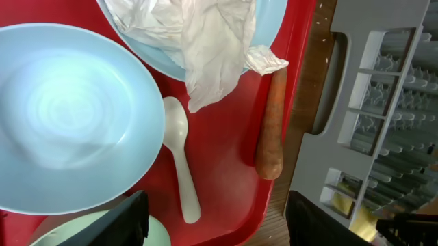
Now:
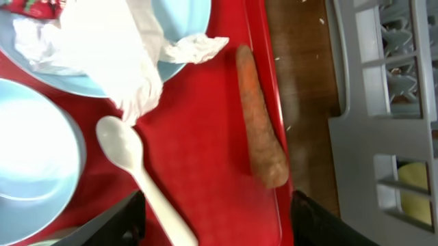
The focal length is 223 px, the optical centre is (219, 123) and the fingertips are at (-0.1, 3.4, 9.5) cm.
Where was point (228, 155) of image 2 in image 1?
[241, 148]
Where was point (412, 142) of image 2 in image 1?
[358, 167]
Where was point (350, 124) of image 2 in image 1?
[321, 142]
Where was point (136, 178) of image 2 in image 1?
[174, 158]
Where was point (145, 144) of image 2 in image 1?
[188, 130]
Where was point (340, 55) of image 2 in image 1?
[332, 92]
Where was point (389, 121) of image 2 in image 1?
[349, 150]
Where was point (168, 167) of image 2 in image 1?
[198, 153]
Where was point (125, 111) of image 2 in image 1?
[193, 98]
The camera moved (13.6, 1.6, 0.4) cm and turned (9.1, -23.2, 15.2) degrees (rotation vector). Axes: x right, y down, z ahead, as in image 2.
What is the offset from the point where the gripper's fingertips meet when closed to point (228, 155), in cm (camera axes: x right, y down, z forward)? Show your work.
Match in image 1: (241, 148)
Lens distortion: small
Corrected for the turn = (241, 148) rotated by (-9.1, 23.2, -15.2) degrees = (356, 170)
Disparity in x = 356 - 228 = 128 px
Pixels from centre = 356 - 219 = 137 px
Depth = (focal length × move right - pixels from centre × move ahead) / disparity = (223 × 13.6 - 137 × 0.4) / 128 = (3032.8 - 54.8) / 128 = 2978 / 128 = 23.3 cm
Right of the camera = (x - centre x) × depth / focal length = (228 - 219) × 23.3 / 223 = 0.9 cm
Down from the camera = (y - centre y) × depth / focal length = (155 - 123) × 23.3 / 223 = 3.3 cm
From the fingertips = (right, down, depth) - fingertips = (0.9, 3.3, 23.3) - (-0.1, 3.4, 9.5) = (1.0, -0.1, 13.8) cm
Between the fingers? no
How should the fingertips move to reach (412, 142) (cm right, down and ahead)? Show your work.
Match in image 1: (358, 167)
Lens distortion: small
Corrected for the turn = (358, 167) rotated by (-9.1, 23.2, -15.2) degrees = (570, 161)
Disparity in x = 570 - 412 = 158 px
Pixels from centre = 570 - 219 = 351 px
Depth = (focal length × move right - pixels from centre × move ahead) / disparity = (223 × 13.6 - 351 × 0.4) / 158 = (3032.8 - 140.4) / 158 = 2892.4 / 158 = 18.3 cm
Right of the camera ≈ 16.0 cm
Down from the camera ≈ 1.6 cm
From the fingertips = (right, down, depth) - fingertips = (16.0, 1.6, 18.3) - (-0.1, 3.4, 9.5) = (16.1, -1.8, 8.8) cm
Between the fingers? no
